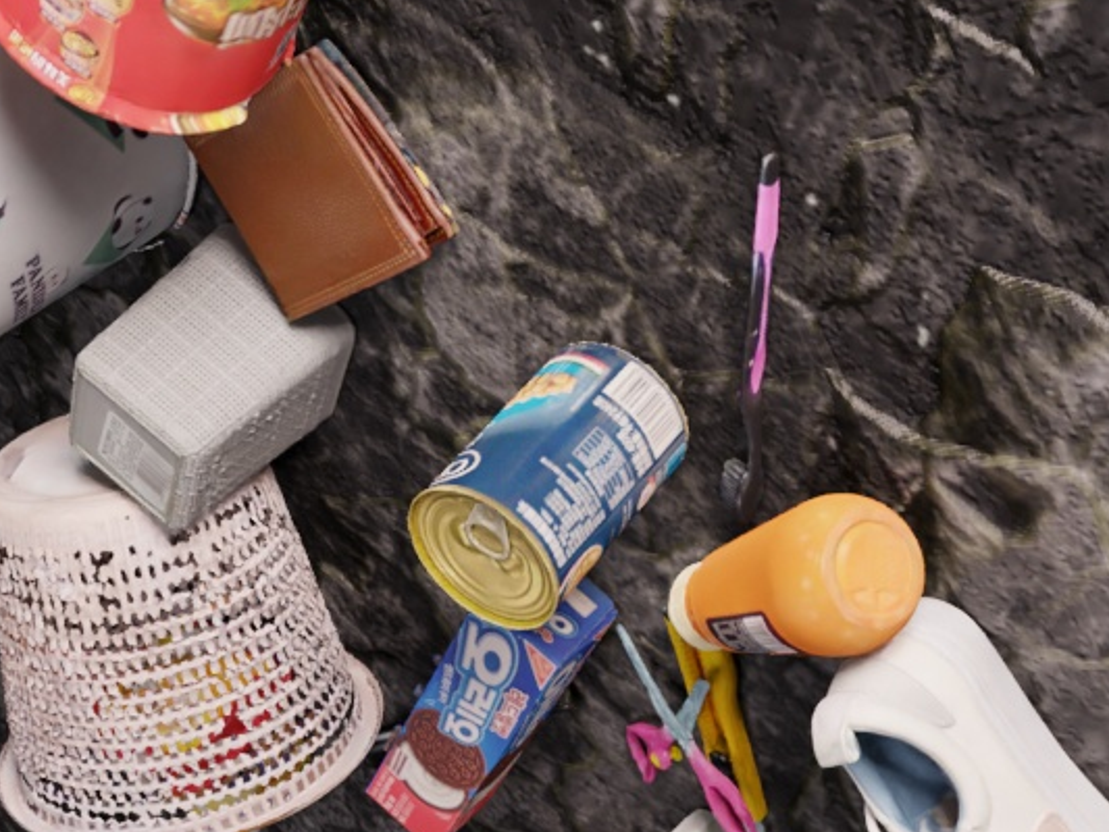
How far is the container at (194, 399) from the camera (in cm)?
94.2
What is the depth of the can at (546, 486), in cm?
82.1
